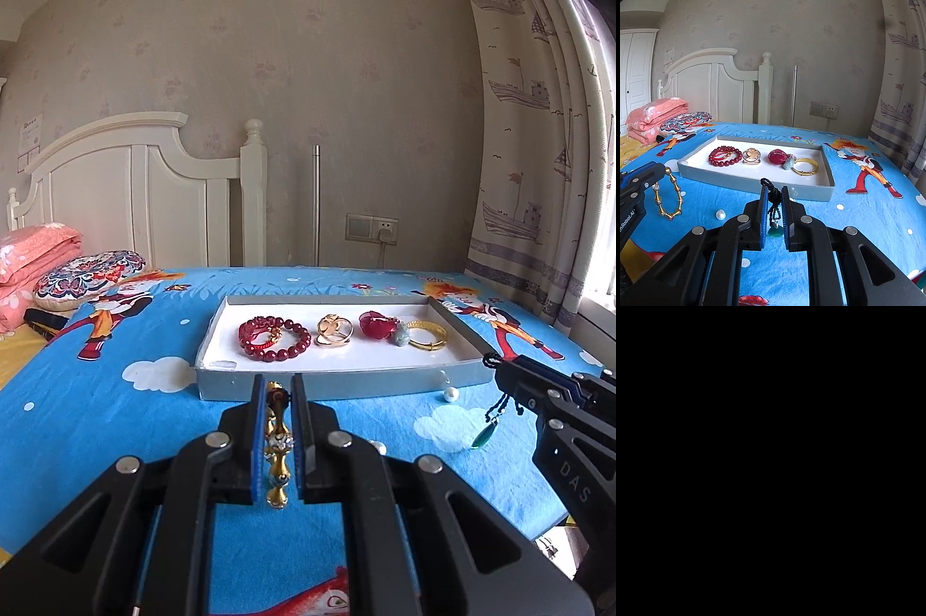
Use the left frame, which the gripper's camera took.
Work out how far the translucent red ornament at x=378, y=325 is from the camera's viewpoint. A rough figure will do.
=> The depth is 33 centimeters.
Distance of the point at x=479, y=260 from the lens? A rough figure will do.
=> It's 68 centimeters away.
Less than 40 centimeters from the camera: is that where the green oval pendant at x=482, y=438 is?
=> Yes
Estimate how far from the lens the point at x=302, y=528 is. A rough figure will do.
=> Its depth is about 13 centimeters.
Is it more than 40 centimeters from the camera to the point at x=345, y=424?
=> No
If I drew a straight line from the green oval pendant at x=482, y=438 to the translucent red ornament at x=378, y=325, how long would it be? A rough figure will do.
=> Straight line: 18 centimeters.
